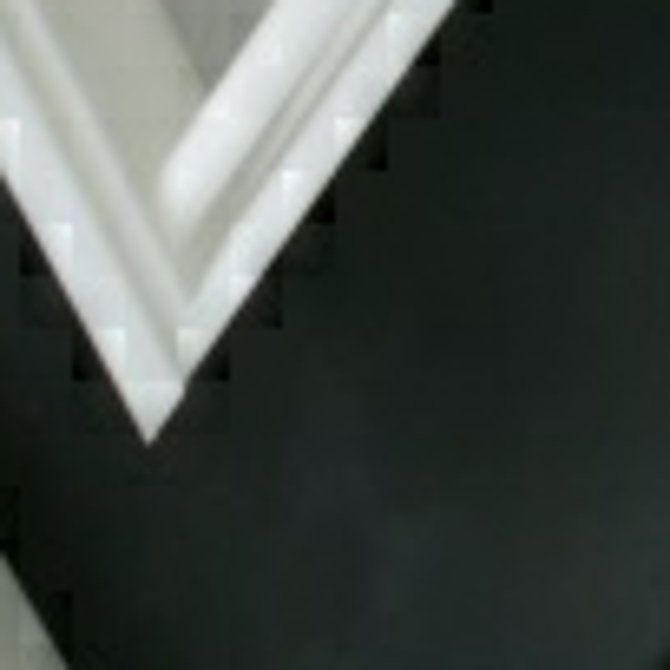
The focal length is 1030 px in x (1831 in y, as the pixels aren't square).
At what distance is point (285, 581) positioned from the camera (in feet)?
0.667

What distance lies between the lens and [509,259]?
0.191 m

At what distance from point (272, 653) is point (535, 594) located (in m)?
0.052

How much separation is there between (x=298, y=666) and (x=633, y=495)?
6.8cm

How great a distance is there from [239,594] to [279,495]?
1.4 cm

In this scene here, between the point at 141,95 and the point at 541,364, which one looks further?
the point at 541,364

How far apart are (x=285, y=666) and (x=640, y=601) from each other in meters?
0.071

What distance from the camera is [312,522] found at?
0.660 ft

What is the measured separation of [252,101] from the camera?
13.6 centimetres

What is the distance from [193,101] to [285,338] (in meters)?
0.033

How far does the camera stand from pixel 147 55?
6.45 inches

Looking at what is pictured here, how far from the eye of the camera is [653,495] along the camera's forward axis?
19.9 cm

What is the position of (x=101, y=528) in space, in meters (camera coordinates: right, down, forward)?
(-0.044, 0.021, 0.202)

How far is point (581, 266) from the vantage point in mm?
191

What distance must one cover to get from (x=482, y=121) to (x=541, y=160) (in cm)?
1.2

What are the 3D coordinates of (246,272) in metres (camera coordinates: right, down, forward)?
(-0.011, -0.005, 0.134)

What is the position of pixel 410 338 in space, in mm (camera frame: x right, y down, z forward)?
(14, 0, 194)

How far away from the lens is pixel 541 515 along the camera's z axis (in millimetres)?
200

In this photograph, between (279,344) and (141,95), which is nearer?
(141,95)

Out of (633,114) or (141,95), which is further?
(633,114)

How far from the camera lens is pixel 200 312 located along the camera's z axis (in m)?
0.135
